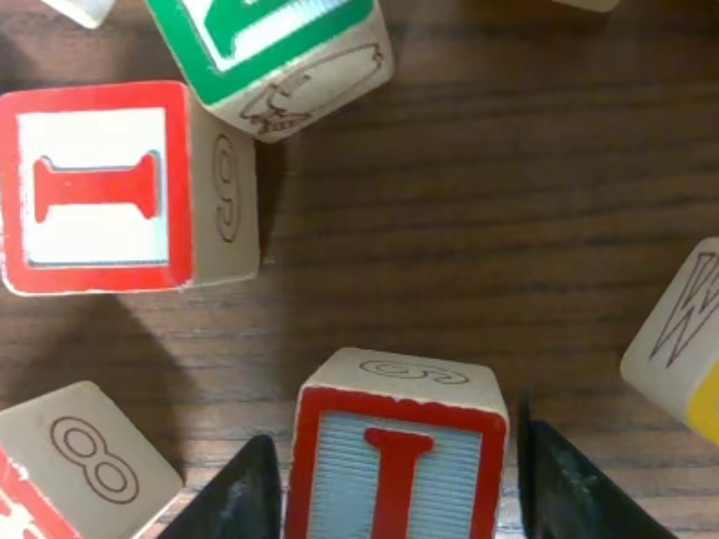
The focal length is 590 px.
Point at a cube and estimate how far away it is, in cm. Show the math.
Position in the image: (126, 170)
Edges: (2, 194), (254, 180)
Size in the image = √((254 − 2)² + (194 − 180)²) = 252 px
Actual size ≈ 4.0 cm
Depth = focal length × actual size / size in the image = 590 × 4.0 / 252 = 9.4 cm
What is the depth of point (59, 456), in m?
0.10
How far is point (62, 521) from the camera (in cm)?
8.9
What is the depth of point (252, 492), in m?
0.08
